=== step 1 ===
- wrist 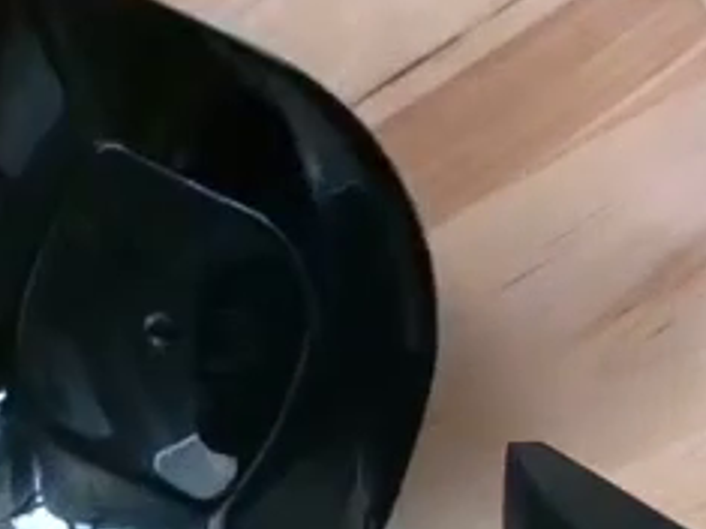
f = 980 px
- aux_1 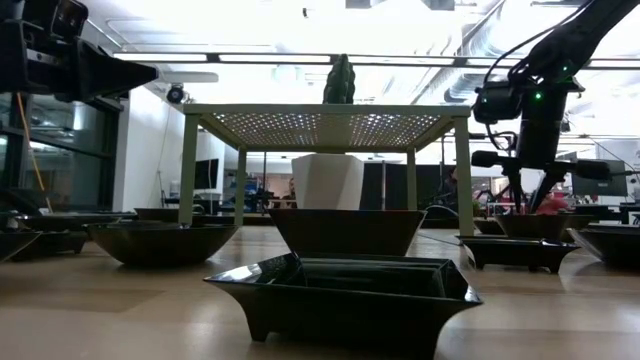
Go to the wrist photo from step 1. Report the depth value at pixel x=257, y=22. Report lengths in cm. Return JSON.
{"answer_cm": 14.5}
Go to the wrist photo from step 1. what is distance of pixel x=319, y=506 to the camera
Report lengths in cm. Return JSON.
{"answer_cm": 8.5}
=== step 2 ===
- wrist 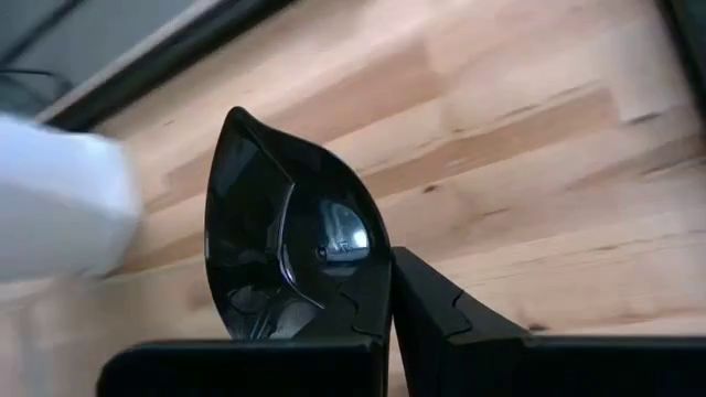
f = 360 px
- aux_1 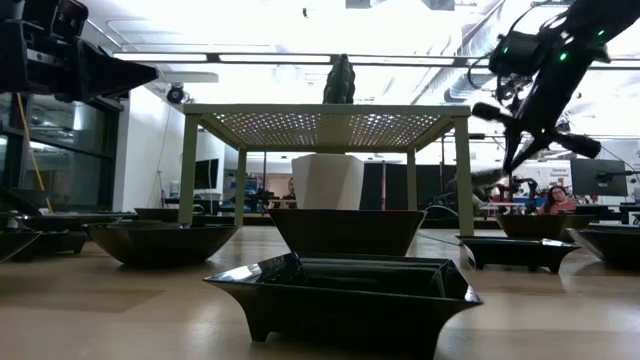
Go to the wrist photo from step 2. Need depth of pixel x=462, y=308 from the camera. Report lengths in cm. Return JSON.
{"answer_cm": 6.7}
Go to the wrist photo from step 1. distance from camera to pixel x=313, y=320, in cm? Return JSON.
{"answer_cm": 13.7}
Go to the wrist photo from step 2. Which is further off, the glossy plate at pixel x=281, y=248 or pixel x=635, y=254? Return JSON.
{"answer": "pixel x=635, y=254"}
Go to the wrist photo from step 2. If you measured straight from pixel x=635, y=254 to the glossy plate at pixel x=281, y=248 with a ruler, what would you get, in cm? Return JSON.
{"answer_cm": 16.0}
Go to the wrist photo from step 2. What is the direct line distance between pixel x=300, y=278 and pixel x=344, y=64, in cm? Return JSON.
{"answer_cm": 15.2}
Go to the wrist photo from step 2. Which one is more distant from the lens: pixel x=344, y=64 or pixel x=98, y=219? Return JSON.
{"answer": "pixel x=98, y=219"}
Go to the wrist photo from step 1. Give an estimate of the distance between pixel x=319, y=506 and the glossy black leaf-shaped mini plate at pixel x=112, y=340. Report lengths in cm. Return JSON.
{"answer_cm": 6.6}
